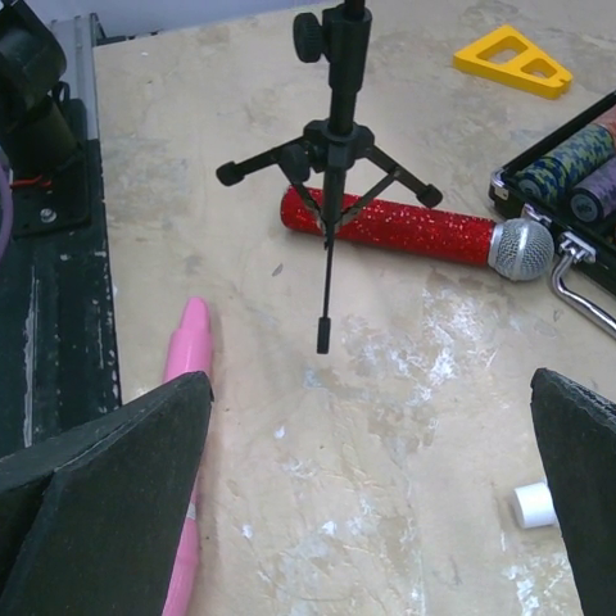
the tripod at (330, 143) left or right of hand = left
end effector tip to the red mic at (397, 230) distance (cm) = 33.4
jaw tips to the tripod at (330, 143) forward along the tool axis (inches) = 8.1
